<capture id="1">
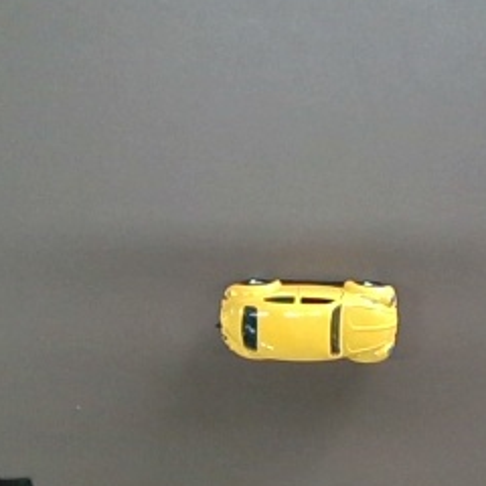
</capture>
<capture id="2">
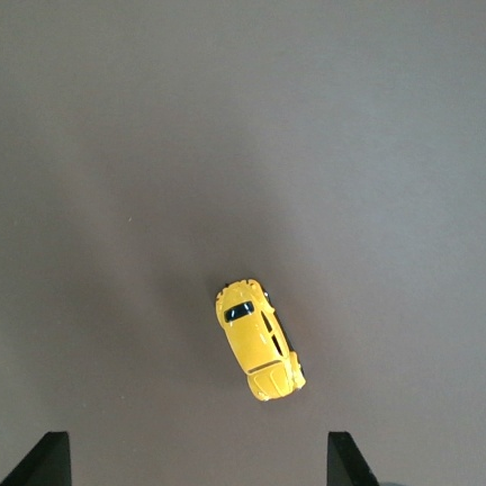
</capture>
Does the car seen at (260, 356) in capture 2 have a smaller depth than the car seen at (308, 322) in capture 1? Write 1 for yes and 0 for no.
1
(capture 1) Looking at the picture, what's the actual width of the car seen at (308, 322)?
About 0.046 m
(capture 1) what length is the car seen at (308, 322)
About 0.105 m
